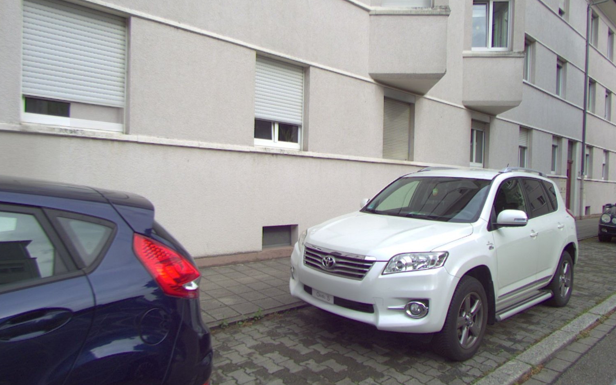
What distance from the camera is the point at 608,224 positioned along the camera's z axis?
1150 centimetres

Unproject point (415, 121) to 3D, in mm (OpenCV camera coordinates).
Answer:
(2541, -1615, 9720)

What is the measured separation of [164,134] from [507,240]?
4.43 metres

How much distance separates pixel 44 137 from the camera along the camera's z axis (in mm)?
4627

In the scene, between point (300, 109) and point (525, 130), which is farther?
point (525, 130)

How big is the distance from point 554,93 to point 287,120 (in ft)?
43.1

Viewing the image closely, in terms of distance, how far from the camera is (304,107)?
753 cm

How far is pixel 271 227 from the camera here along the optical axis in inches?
280

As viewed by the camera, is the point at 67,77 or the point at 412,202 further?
the point at 412,202

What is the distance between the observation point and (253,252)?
6619 mm

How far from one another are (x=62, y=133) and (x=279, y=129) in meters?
3.89

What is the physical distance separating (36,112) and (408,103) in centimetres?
756

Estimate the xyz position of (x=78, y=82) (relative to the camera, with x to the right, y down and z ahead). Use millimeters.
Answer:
(-2898, -1336, 4989)

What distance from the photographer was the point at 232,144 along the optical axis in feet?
20.8

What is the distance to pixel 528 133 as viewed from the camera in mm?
14650

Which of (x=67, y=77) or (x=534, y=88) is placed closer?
(x=67, y=77)

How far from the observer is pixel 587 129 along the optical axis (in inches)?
731

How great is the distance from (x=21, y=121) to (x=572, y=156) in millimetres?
20488

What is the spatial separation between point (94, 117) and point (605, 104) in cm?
2386

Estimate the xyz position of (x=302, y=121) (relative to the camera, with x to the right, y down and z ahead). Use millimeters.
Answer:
(-119, -1271, 7534)

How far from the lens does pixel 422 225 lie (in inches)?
148

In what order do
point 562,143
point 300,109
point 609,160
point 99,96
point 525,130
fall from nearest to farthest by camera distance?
1. point 99,96
2. point 300,109
3. point 525,130
4. point 562,143
5. point 609,160

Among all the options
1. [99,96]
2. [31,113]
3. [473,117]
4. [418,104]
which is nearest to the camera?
[31,113]
